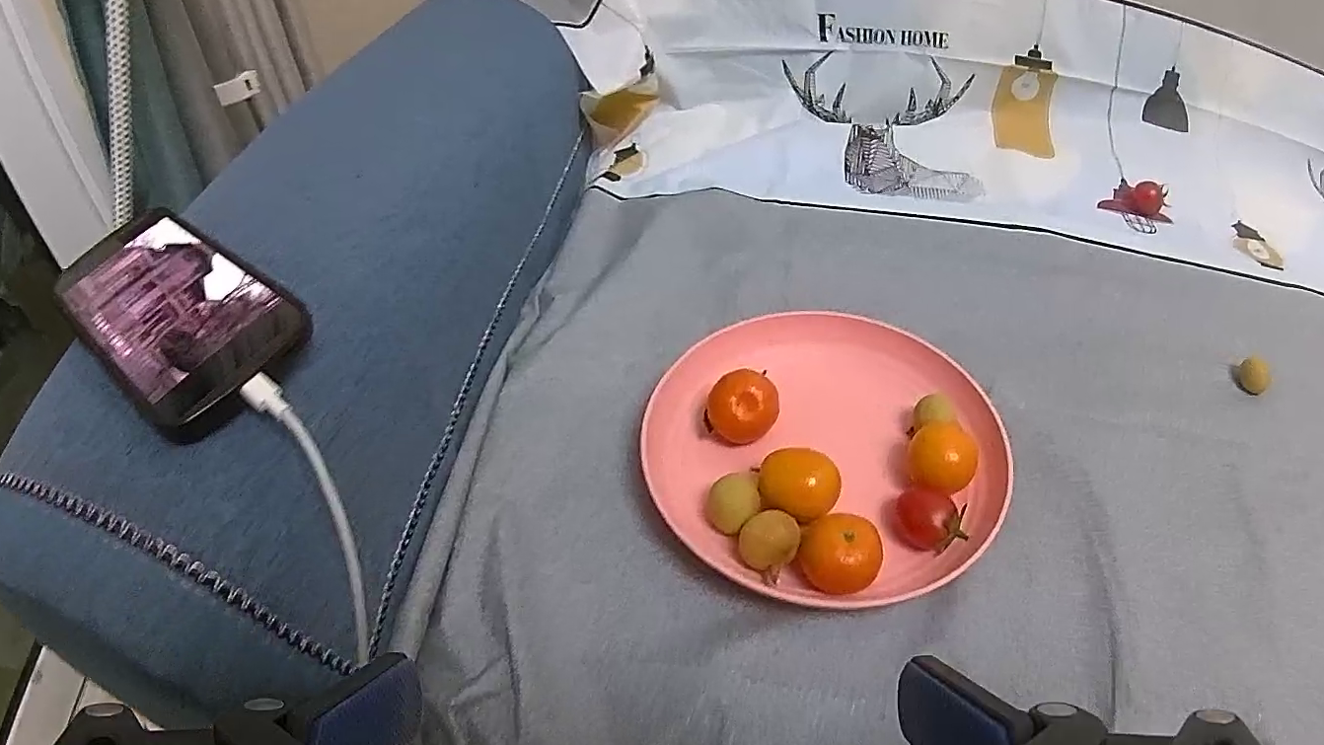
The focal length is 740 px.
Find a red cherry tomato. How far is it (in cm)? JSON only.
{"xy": [927, 516], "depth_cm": 35.1}
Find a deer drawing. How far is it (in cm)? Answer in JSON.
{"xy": [872, 165], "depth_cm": 58.0}
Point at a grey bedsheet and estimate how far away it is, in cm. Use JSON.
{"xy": [1202, 543], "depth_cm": 34.6}
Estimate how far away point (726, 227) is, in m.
0.538
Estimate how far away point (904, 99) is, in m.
0.595
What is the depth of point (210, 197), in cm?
33.4
